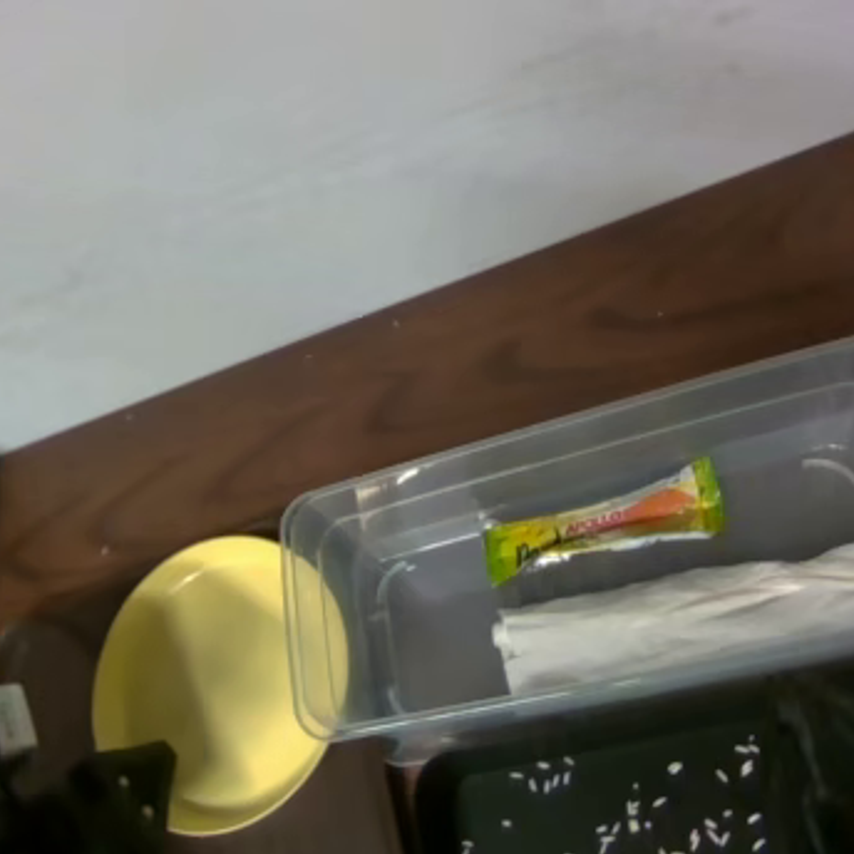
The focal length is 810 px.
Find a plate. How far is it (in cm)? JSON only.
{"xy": [194, 661], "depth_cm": 54.7}
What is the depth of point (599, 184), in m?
0.540
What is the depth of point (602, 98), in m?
0.481
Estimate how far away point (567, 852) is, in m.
0.413
